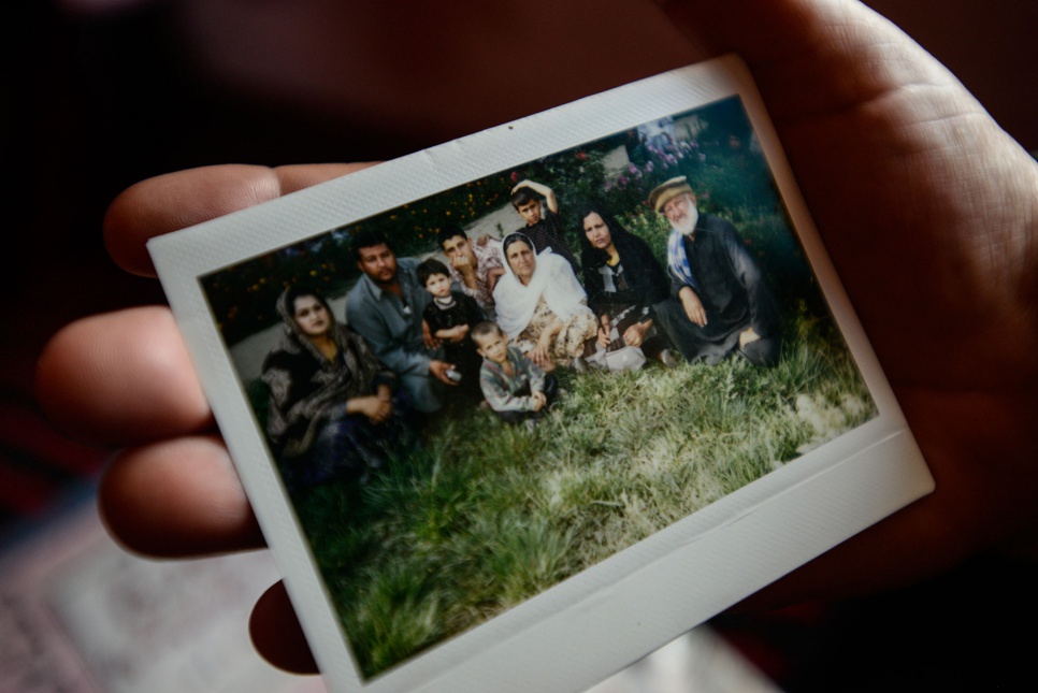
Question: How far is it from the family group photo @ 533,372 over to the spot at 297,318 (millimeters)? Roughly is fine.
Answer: 41 mm.

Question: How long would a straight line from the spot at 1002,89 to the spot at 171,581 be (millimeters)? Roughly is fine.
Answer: 231 mm.

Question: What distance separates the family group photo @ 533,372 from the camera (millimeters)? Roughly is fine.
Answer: 159 mm.

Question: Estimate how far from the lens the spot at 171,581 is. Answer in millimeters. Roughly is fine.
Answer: 219 mm.

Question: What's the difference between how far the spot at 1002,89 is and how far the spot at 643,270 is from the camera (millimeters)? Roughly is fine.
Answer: 55 mm.

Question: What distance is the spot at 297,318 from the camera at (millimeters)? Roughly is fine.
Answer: 152 mm.

